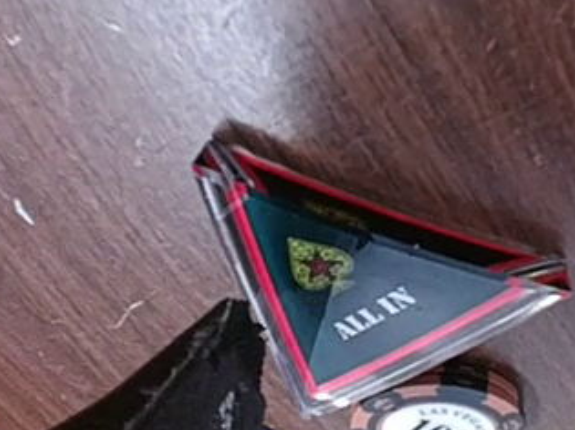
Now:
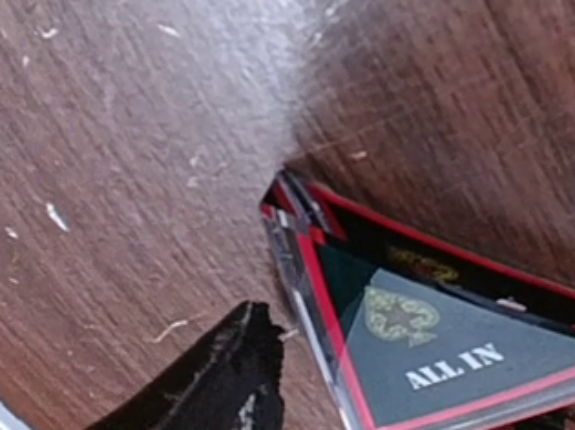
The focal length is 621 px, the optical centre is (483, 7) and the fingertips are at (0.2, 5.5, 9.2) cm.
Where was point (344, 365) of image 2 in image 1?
[280, 321]
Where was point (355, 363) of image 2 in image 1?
[289, 318]
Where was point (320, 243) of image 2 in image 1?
[245, 199]
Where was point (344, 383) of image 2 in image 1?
[282, 340]
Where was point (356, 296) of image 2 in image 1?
[281, 248]
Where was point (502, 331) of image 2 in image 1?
[409, 272]
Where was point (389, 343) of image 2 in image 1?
[315, 293]
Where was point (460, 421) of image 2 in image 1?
[389, 371]
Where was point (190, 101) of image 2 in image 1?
[133, 87]
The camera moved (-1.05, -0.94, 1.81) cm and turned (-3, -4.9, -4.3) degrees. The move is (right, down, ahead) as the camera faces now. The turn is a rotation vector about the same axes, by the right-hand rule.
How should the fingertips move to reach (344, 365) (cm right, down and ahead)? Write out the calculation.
In image 1: (280, 321)
Lens distortion: too large to triangulate
Depth by eye ~ 9.2 cm
Right of the camera ~ -2.4 cm
Down from the camera ~ 6.1 cm
Offset = (right, down, depth) - fingertips = (-2.4, 6.1, 9.2) - (0.2, 5.5, 9.2) = (-2.6, 0.6, 0.0) cm
If I closed now, would that point be between the fingertips? maybe
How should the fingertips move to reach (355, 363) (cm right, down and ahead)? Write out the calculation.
In image 1: (289, 318)
Lens distortion: too large to triangulate
Depth by eye ~ 9.1 cm
Right of the camera ~ -2.2 cm
Down from the camera ~ 6.0 cm
Offset = (right, down, depth) - fingertips = (-2.2, 6.0, 9.1) - (0.2, 5.5, 9.2) = (-2.4, 0.5, -0.1) cm
If I closed now, would that point be between the fingertips? maybe
